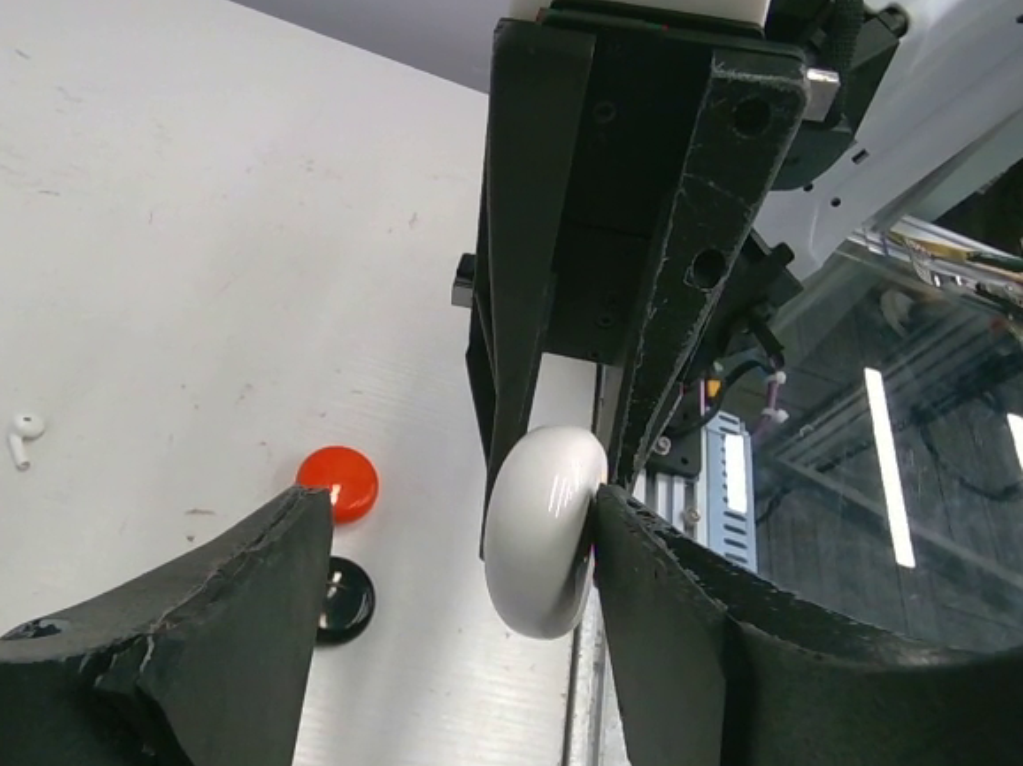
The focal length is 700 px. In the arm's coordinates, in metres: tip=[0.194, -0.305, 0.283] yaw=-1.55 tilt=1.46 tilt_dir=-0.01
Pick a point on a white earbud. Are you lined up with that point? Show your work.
White earbud: pixel (25, 428)
Spot straight below the gripper: (335, 716)
Gap right in the picture ~ -0.191 m
Gap up in the picture ~ 0.136 m
Picture right, in the arm's axes = (cos(yaw), sin(yaw)) = (cos(-1.55), sin(-1.55)) = (0.021, -1.000)
Picture up, in the arm's axes = (-sin(yaw), cos(yaw)) = (1.000, 0.021)
Move = gap right * picture right + gap up * picture up = -0.191 * (0.021, -1.000) + 0.136 * (1.000, 0.021) = (0.132, 0.194) m
New position = tip + move = (0.194, -0.305) + (0.132, 0.194) = (0.326, -0.111) m
Length of the move = sqrt(0.132**2 + 0.194**2) = 0.235 m
Lined up (within 0.02 m)? 0.235 >= 0.02, so no
